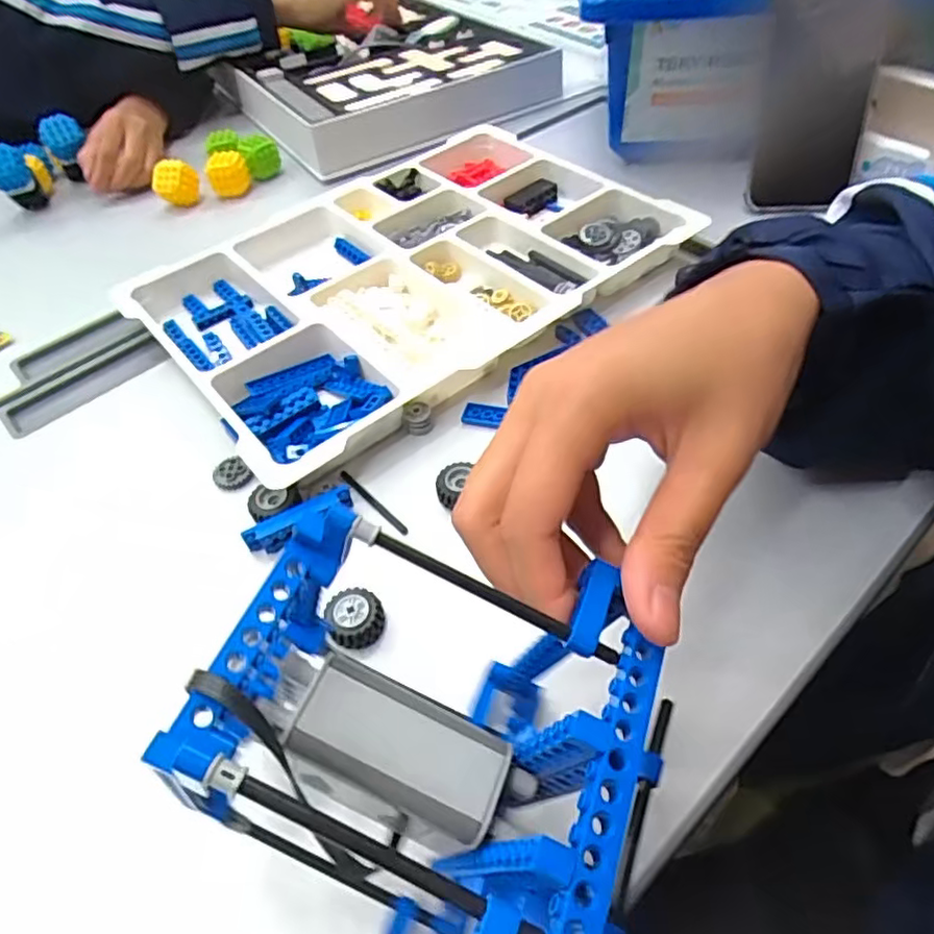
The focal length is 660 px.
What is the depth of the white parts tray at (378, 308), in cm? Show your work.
Opposite edges: (257, 479), (695, 209)
Real span ≈ 39.3 cm
Span in the image = √((695 - 257)² + (479 - 209)²) = 515 px
Depth = focal length × real span / span in the image = 660 × 39.3 / 515 = 50.4 cm
